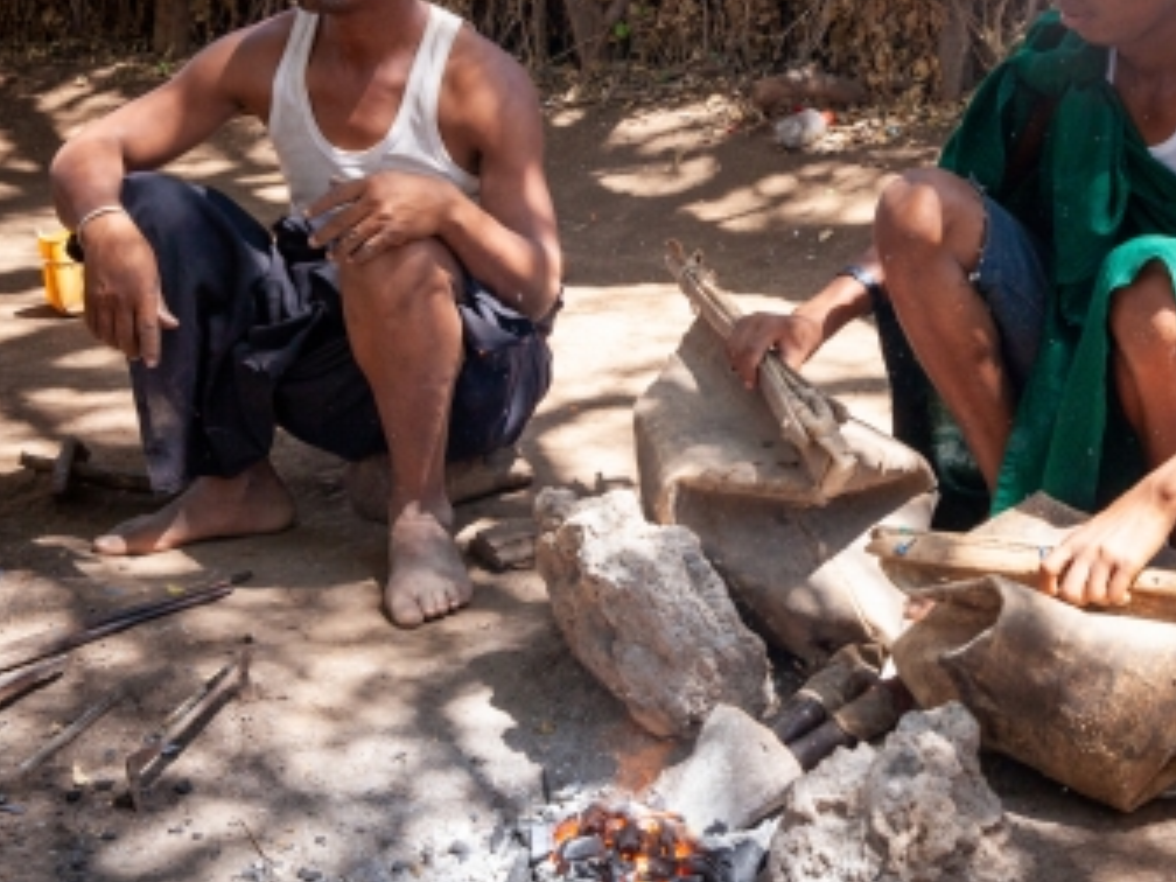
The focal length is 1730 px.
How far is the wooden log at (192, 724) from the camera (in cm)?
255.1
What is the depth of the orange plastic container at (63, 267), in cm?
488.3
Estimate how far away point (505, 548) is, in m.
3.193
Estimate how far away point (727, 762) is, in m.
2.326
